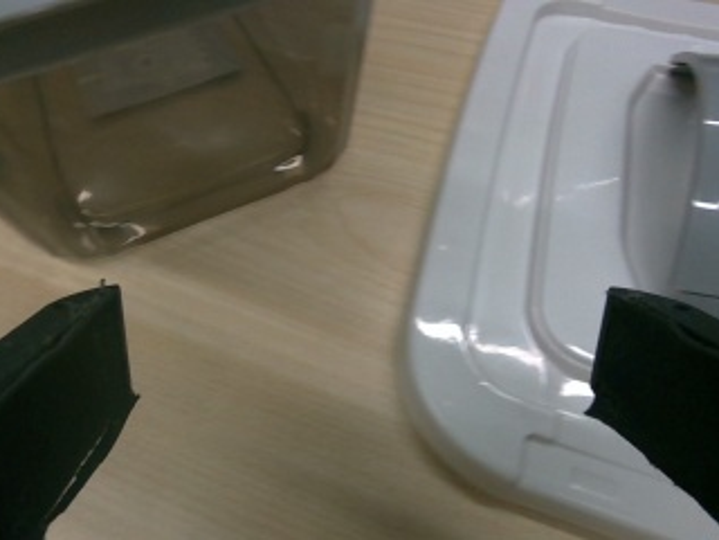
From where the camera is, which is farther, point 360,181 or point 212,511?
point 360,181

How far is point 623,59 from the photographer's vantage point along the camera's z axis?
0.727 feet

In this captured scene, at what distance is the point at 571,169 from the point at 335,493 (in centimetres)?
13.9

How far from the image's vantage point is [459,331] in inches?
5.93

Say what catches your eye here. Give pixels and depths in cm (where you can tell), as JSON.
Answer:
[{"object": "bin", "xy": [156, 124]}, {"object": "lid", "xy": [538, 259], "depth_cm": 16.4}]

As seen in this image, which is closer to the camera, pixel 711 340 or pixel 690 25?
pixel 711 340

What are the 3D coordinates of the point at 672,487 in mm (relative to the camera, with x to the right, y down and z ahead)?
(79, 55, 131)

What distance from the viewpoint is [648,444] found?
0.080 meters

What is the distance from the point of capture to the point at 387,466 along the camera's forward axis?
0.457ft

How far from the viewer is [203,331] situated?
0.156 m

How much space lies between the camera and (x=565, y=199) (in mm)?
178

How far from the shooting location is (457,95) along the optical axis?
0.712 feet

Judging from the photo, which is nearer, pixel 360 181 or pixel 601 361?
pixel 601 361

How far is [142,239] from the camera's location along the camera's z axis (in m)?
0.171

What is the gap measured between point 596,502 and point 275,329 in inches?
3.94

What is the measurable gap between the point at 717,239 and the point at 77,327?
0.538 ft

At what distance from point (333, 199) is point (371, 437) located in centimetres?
8.8

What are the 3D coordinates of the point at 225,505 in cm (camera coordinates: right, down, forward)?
(-3.7, 6.5, 13.1)
